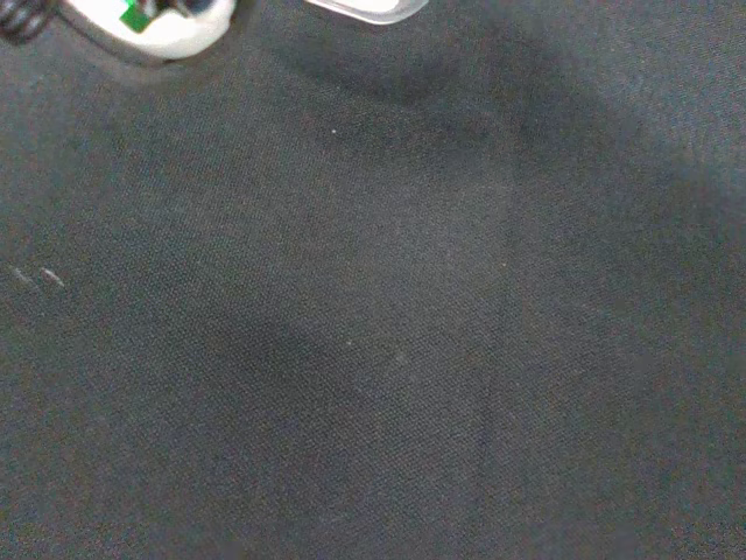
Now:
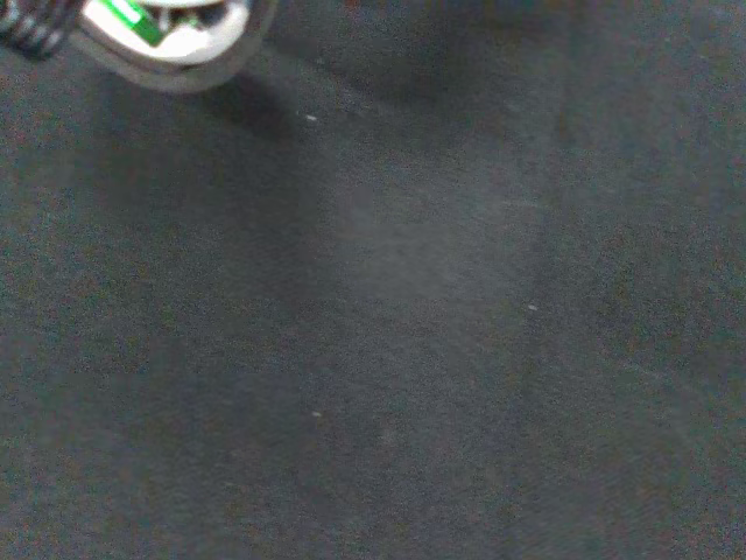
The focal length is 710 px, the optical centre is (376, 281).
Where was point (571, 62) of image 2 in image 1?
[544, 63]
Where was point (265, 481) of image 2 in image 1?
[318, 381]
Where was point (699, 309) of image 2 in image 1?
[646, 253]
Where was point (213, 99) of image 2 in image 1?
[268, 111]
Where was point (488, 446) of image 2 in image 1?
[479, 356]
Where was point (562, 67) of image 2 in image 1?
[537, 68]
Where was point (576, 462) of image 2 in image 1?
[545, 367]
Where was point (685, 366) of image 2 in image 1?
[633, 296]
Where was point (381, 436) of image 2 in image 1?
[400, 350]
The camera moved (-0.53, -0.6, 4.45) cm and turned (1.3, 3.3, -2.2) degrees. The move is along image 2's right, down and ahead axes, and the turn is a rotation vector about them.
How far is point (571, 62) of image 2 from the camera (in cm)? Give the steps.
In image 1: (544, 63)
Lens distortion: small
Corrected for the turn = (544, 63) rotated by (-1.3, -3.3, 2.2) degrees = (508, 89)
Parallax in x = 508 − 571 = -63 px
Pixels from centre = 508 − 376 = 132 px
Depth = (focal length × move right − pixels from centre × move ahead) ÷ parallax = (710 × (-0.53) − 132 × 4.45) ÷ (-63) = (-376.3 − 587.4) ÷ (-63) = -963.7 ÷ (-63) = 15.3 cm
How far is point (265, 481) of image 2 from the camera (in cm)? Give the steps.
In image 1: (318, 381)
Lens distortion: small
Corrected for the turn = (318, 381) rotated by (-1.3, -3.3, 2.2) degrees = (272, 395)
Parallax in y = 395 − 481 = -86 px
Pixels from centre = 395 − 281 = 114 px
Depth = (focal length × move down − pixels from centre × move ahead) ÷ parallax = (710 × (-0.6) − 114 × 4.45) ÷ (-86) = (-426 − 507.3) ÷ (-86) = -933.3 ÷ (-86) = 10.9 cm
